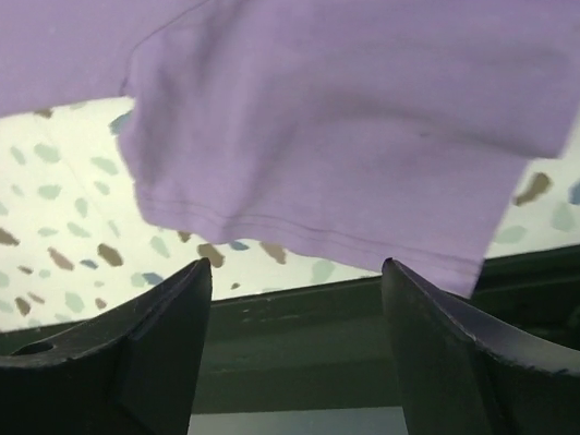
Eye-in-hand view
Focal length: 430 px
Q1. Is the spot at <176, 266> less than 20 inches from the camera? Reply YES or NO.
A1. YES

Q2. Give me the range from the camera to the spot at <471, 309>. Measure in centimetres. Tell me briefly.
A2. Along the camera's viewing axis, the spot at <471, 309> is 9.9 centimetres out.

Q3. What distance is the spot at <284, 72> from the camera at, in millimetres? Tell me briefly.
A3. The spot at <284, 72> lies at roughly 190 millimetres from the camera.

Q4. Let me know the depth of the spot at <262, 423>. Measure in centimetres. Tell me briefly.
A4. Looking through the camera, the spot at <262, 423> is about 34.4 centimetres away.

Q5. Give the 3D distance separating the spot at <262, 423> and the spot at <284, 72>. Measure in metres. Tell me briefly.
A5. As the crow flies, the spot at <262, 423> to the spot at <284, 72> is 0.278 metres.

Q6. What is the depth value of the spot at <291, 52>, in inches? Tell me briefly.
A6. The distance between the lens and the spot at <291, 52> is 7.3 inches.

